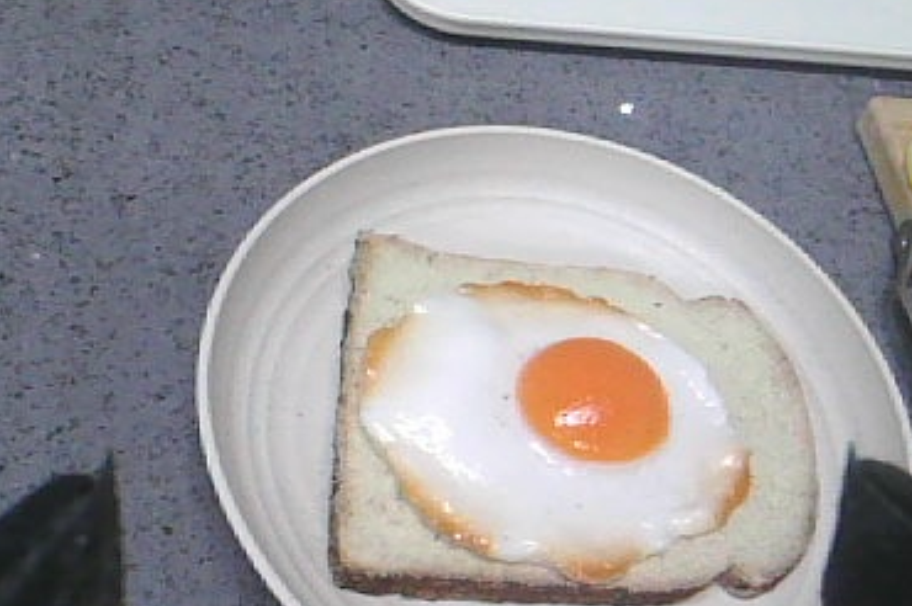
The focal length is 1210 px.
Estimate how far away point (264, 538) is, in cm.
29.1
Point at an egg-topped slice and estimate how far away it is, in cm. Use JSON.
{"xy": [553, 434], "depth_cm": 31.5}
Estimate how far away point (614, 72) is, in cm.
45.4
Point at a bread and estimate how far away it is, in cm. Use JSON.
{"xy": [383, 550], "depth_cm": 29.5}
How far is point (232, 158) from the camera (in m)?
0.388
